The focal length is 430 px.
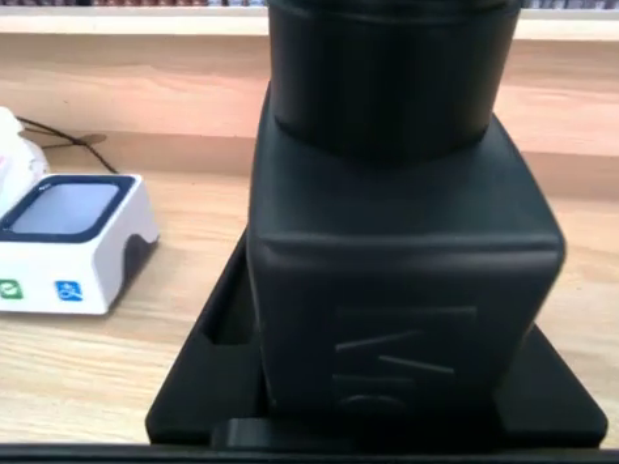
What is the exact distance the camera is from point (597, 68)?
496 mm

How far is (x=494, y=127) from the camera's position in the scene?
65mm

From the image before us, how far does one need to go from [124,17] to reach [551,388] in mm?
564

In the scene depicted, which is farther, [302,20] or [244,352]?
[244,352]

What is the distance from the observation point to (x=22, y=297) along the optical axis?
31.9cm

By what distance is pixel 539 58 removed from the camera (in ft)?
1.64

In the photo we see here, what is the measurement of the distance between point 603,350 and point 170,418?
1.051 ft

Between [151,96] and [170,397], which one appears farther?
[151,96]

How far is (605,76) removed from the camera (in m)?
0.50

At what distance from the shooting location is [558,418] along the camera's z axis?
0.07m

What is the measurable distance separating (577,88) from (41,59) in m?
0.75

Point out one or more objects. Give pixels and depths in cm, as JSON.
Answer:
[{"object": "white scanner", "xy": [67, 246], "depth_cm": 30.4}, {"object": "dark bottle", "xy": [394, 259], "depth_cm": 4.9}]

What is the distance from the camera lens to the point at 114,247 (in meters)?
0.33

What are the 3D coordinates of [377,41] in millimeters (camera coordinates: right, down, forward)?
(8, -22, 48)

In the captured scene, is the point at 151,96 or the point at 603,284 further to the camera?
the point at 151,96

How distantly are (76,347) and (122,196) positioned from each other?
0.399ft

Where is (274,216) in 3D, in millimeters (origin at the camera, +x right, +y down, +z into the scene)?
(-4, -2, 51)

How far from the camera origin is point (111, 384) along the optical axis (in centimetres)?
27.8
